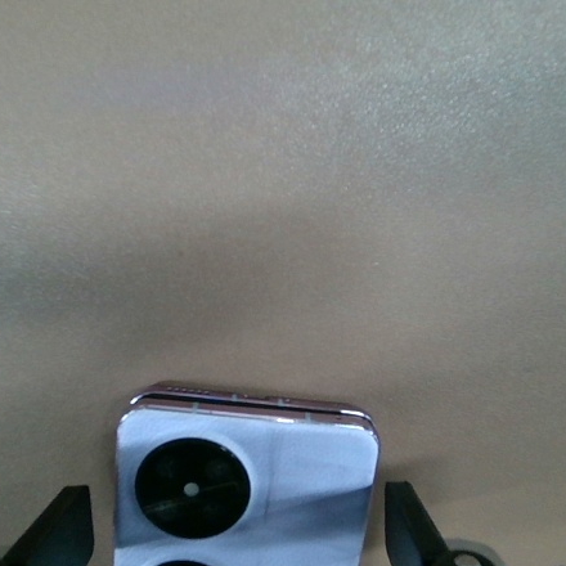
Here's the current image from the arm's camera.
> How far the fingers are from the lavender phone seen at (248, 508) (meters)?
0.024 m
